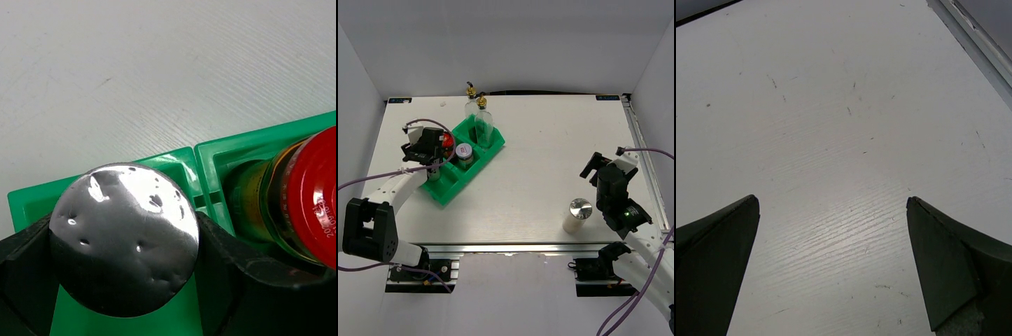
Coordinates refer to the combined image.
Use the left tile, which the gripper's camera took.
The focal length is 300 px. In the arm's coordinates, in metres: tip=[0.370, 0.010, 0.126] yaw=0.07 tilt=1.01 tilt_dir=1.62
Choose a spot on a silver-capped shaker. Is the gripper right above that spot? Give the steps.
Silver-capped shaker: pixel (123, 237)
Going straight down, the gripper lands at: (129, 217)
Error right in the picture ~ -0.002 m
Error up in the picture ~ -0.008 m
Picture right, in the arm's axes = (cos(yaw), sin(yaw)) = (cos(0.07), sin(0.07)) = (0.998, 0.070)
Picture up, in the arm's axes = (-sin(yaw), cos(yaw)) = (-0.070, 0.998)
Move = error right * picture right + error up * picture up = -0.002 * (0.998, 0.070) + (-0.008) * (-0.070, 0.998) = (-0.001, -0.008) m
Goal = tip + move = (0.370, 0.010) + (-0.001, -0.008) = (0.369, 0.002) m
Distance to move = sqrt((-0.001)**2 + (-0.008)**2) = 0.008 m
Lined up (within 0.02 m)? 0.008 < 0.02, so yes
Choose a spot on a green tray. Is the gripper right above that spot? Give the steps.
Green tray: pixel (30, 204)
Going straight down, the gripper lands at: (129, 217)
Error right in the picture ~ -0.063 m
Error up in the picture ~ 0.008 m
Picture right, in the arm's axes = (cos(yaw), sin(yaw)) = (cos(0.07), sin(0.07)) = (0.998, 0.070)
Picture up, in the arm's axes = (-sin(yaw), cos(yaw)) = (-0.070, 0.998)
Move = error right * picture right + error up * picture up = -0.063 * (0.998, 0.070) + 0.008 * (-0.070, 0.998) = (-0.063, 0.004) m
Goal = tip + move = (0.370, 0.010) + (-0.063, 0.004) = (0.307, 0.014) m
Distance to move = sqrt((-0.063)**2 + 0.004**2) = 0.063 m
Lined up (within 0.02 m)? 0.063 >= 0.02, so no
